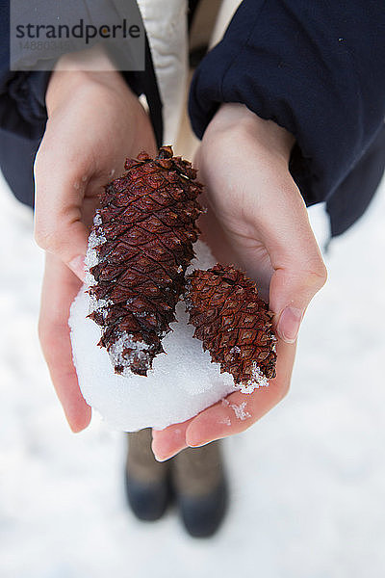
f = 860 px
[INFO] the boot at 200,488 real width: 0.10 meters
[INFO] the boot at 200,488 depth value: 1.65 meters
